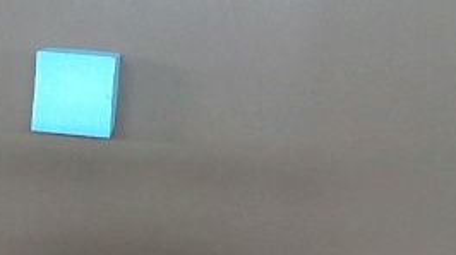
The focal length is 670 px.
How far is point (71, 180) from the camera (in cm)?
57.6
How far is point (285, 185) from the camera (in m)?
0.58
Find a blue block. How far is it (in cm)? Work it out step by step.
Location: (76, 91)
Edges: (32, 90), (118, 96)
Size in pixels = √((118 − 32)² + (96 − 90)²) = 86 px
Real size ≈ 6.5 cm
Depth = focal length × real size ÷ size in pixels = 670 × 6.5 ÷ 86 = 50.6 cm
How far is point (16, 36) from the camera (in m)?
0.55
